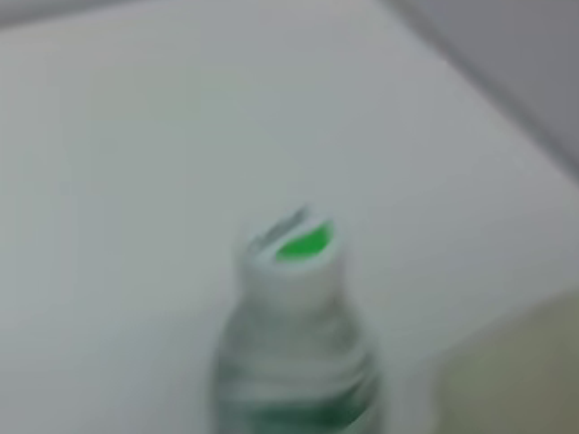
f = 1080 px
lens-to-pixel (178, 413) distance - 485 mm
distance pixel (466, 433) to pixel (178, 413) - 134 mm
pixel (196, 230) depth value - 585 mm
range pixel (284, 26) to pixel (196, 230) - 219 mm
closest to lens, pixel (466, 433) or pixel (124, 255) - Pixel (466, 433)
